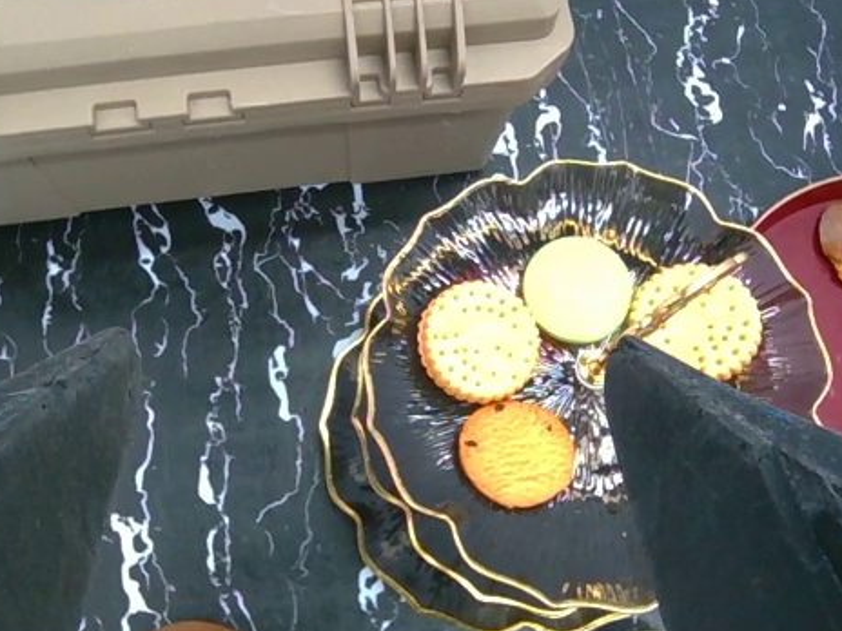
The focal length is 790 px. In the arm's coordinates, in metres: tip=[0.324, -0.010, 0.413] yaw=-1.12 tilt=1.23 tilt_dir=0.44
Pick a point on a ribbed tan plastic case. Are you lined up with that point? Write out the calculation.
Ribbed tan plastic case: pixel (13, 104)
Going straight down, the gripper lands at: (353, 481)
Gap right in the picture ~ -0.178 m
Gap up in the picture ~ 0.173 m
Picture right, in the arm's axes = (cos(yaw), sin(yaw)) = (cos(-1.12), sin(-1.12)) = (0.436, -0.900)
Picture up, in the arm's axes = (-sin(yaw), cos(yaw)) = (0.900, 0.436)
Move = gap right * picture right + gap up * picture up = -0.178 * (0.436, -0.900) + 0.173 * (0.900, 0.436) = (0.078, 0.236) m
New position = tip + move = (0.324, -0.010) + (0.078, 0.236) = (0.402, 0.226) m
Length of the move = sqrt(0.078**2 + 0.236**2) = 0.249 m
Lined up (within 0.02 m)? 0.249 >= 0.02, so no
